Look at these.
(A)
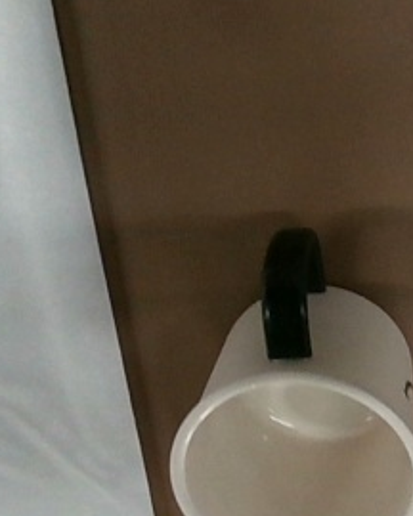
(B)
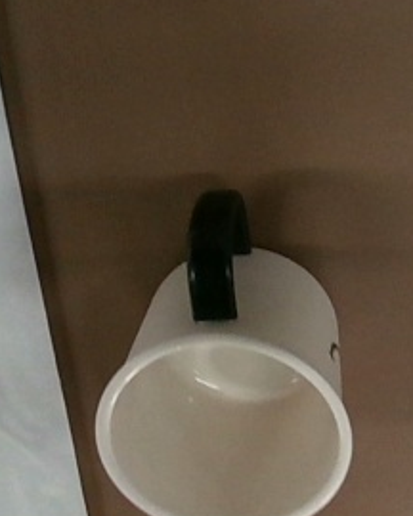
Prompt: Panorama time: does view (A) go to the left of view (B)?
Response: yes

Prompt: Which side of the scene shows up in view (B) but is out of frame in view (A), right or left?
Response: right

